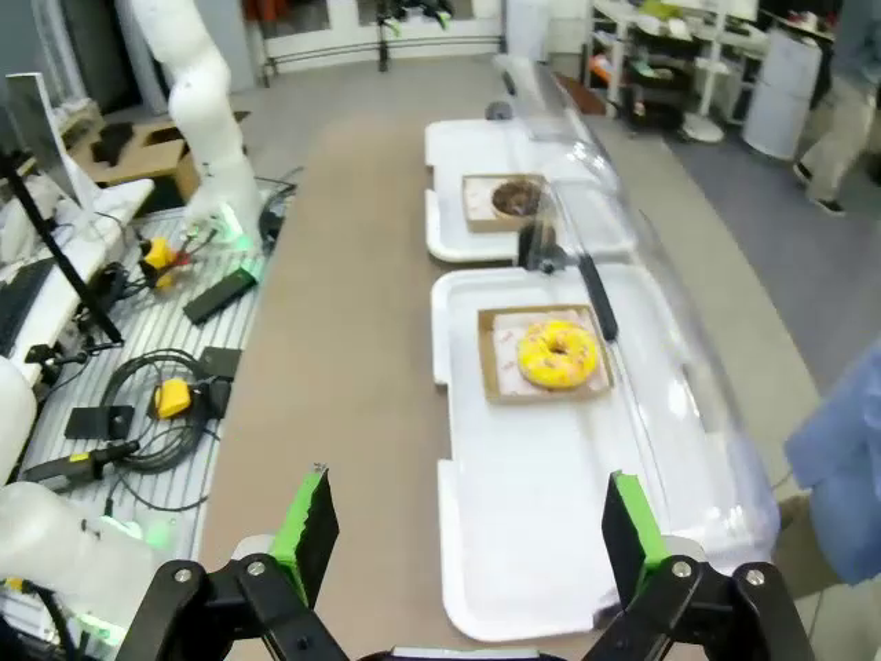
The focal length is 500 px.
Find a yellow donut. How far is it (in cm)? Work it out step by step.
Position in the image: (558, 354)
Opposite edges: (518, 355), (598, 355)
Span in pixels = 598 - 518 = 80 px
Real span ≈ 9.2 cm
Distance = focal length * real span / span in pixels = 500 * 9.2 / 80 = 57.5 cm
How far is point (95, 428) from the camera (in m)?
0.701
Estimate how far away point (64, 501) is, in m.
0.425
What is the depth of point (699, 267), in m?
1.957
